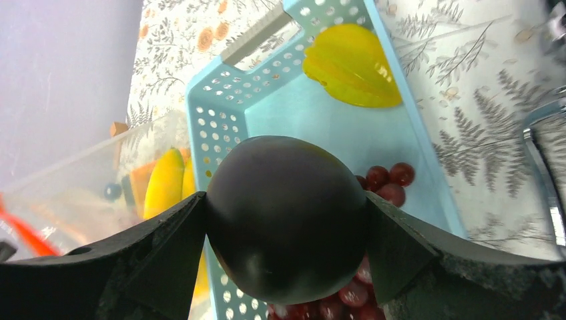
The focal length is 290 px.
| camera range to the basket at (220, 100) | 332 mm. |
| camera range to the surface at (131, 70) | 616 mm. |
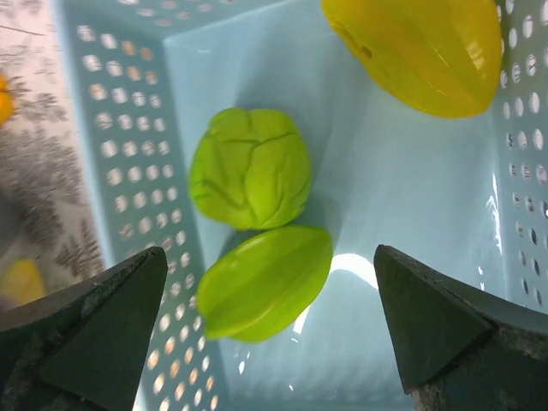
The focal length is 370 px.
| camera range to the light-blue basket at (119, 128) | 205 mm. |
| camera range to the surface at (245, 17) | 232 mm. |
